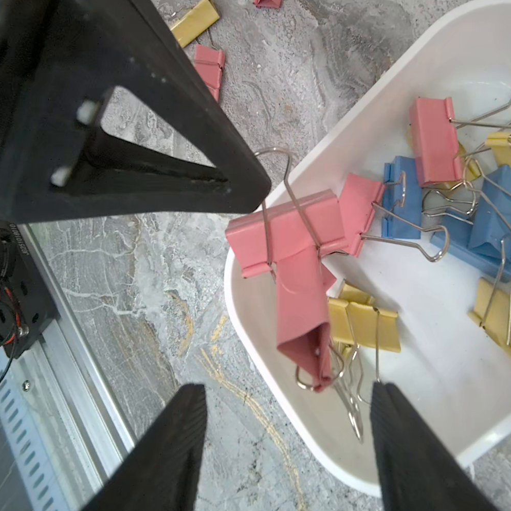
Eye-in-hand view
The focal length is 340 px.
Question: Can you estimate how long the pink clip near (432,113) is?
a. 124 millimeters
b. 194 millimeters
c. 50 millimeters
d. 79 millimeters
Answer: c.

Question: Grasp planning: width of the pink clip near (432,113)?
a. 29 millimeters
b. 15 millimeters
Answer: a.

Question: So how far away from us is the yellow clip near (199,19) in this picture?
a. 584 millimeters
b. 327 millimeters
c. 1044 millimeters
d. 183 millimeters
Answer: b.

